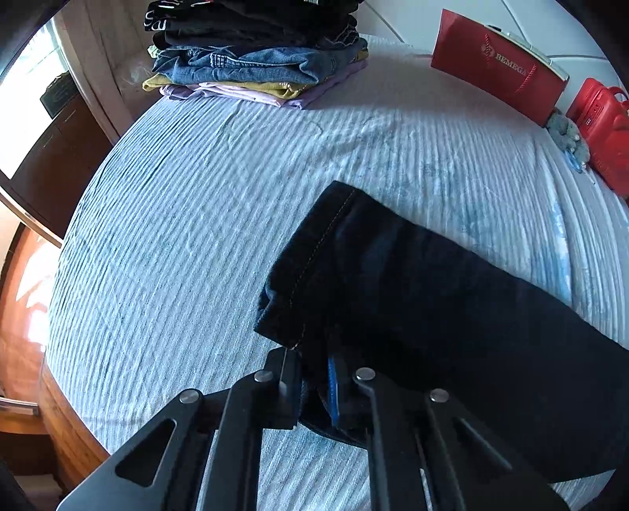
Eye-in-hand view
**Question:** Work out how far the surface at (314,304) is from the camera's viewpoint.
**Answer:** Approximately 0.122 m.

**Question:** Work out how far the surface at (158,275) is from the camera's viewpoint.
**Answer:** Approximately 0.142 m.

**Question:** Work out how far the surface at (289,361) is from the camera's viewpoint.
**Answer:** Approximately 0.088 m.

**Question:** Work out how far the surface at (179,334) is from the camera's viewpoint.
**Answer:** Approximately 0.127 m.

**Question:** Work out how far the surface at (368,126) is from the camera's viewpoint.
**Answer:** Approximately 0.192 m.

